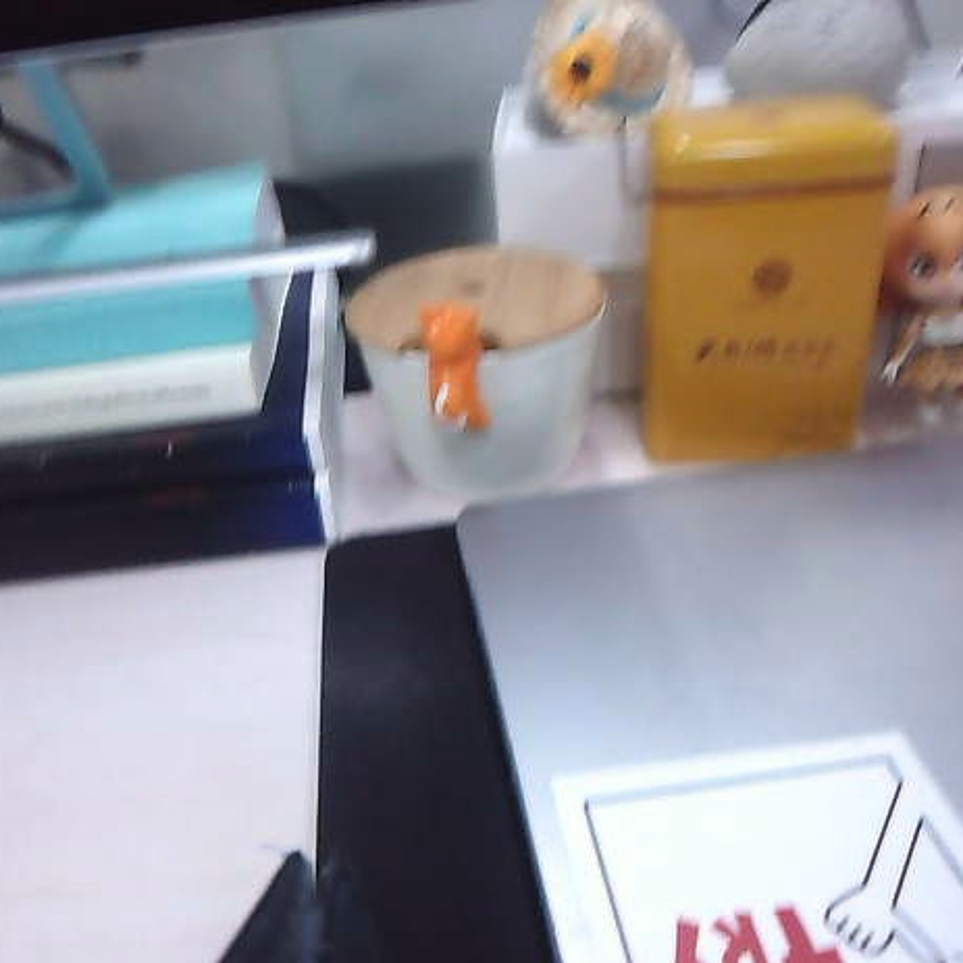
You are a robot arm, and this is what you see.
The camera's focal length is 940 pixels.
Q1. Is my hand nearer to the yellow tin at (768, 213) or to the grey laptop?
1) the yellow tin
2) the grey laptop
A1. 2

